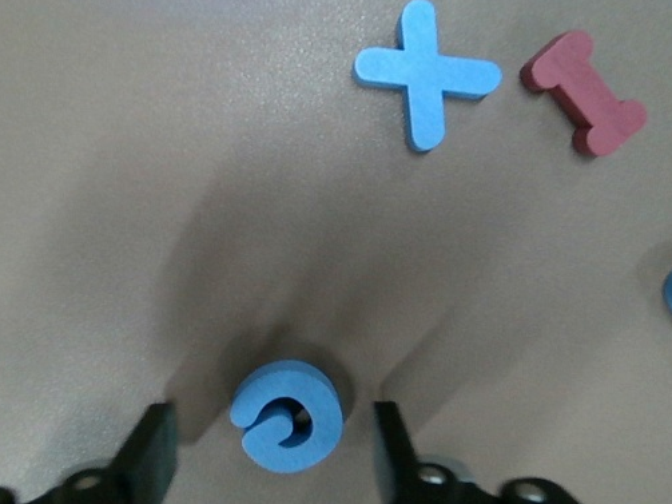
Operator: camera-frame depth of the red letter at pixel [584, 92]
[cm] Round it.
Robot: 14 centimeters
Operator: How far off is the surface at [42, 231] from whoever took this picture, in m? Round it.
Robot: 0.14 meters
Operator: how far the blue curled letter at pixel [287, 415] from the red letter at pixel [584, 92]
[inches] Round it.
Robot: 5 inches
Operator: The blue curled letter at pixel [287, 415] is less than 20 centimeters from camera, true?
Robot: yep
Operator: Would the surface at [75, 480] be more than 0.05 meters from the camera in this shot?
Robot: yep
